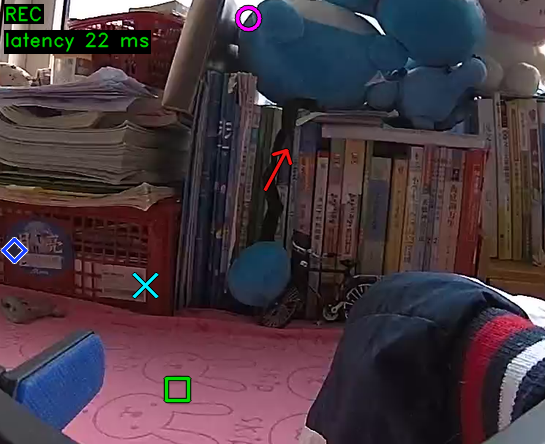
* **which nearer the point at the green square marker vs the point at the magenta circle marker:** point at the green square marker
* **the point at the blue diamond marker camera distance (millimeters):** 651
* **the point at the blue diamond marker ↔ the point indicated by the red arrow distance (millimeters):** 369
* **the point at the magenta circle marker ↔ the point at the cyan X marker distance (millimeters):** 335
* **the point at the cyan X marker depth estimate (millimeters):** 628
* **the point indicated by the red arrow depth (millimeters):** 630
